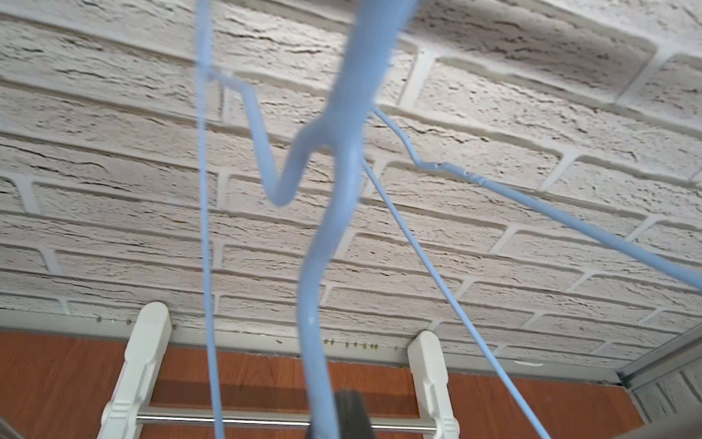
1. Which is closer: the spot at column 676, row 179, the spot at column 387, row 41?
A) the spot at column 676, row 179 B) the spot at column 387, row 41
B)
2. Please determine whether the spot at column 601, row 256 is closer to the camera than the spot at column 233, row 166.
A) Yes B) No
B)
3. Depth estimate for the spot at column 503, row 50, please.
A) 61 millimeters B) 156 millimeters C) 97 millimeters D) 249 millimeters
D)
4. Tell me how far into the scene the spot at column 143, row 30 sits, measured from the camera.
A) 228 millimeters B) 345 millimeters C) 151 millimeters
A)
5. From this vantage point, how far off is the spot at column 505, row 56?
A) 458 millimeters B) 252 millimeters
B)
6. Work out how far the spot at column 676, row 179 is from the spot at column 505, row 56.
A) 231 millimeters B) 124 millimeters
A)
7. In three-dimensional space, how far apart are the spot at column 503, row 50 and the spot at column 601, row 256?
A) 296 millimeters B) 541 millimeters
A)
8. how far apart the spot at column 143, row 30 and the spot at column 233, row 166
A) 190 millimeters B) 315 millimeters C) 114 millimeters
C)
